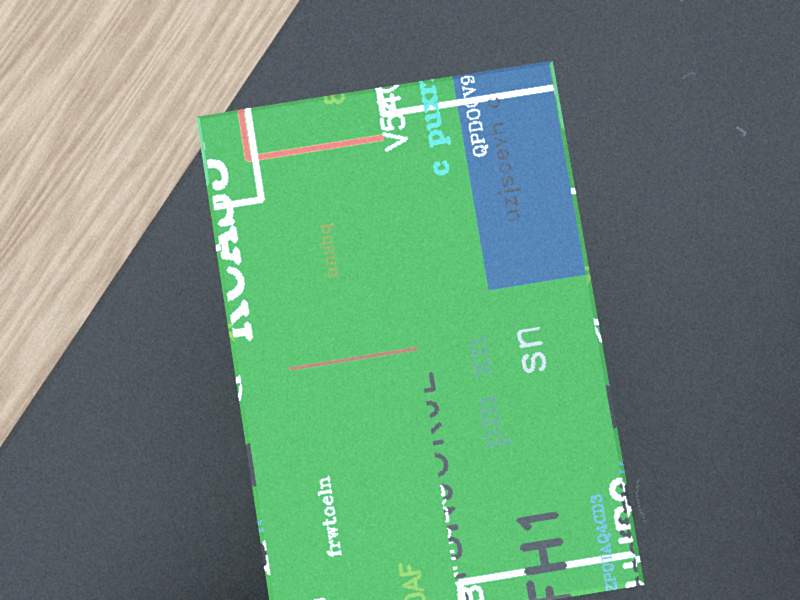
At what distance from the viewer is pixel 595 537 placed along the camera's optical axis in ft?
1.001

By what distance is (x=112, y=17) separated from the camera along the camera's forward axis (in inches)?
52.41

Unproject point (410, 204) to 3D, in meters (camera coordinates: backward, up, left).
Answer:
(-0.312, 0.016, -0.002)

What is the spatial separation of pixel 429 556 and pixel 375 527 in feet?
0.034

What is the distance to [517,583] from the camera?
0.998 feet

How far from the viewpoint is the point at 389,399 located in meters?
0.308

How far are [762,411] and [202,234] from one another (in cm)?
15.2

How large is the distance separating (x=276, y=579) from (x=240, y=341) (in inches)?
1.60

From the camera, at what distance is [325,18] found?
1.572 ft

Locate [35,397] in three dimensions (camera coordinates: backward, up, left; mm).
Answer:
(-469, -25, 94)

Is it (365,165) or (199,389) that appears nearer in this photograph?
(365,165)

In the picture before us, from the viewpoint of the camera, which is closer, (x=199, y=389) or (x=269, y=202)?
(x=269, y=202)

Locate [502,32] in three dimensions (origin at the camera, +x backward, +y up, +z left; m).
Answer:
(-0.479, 0.071, -0.027)

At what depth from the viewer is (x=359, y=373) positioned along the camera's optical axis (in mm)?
308

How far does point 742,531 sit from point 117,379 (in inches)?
6.51

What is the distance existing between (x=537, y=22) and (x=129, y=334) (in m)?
0.135

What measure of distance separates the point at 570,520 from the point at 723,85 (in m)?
0.204

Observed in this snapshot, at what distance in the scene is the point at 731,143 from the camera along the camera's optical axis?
1.561 feet

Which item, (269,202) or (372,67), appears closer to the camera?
(269,202)

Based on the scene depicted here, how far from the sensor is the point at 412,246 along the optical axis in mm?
311

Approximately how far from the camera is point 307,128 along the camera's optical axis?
12.33 inches
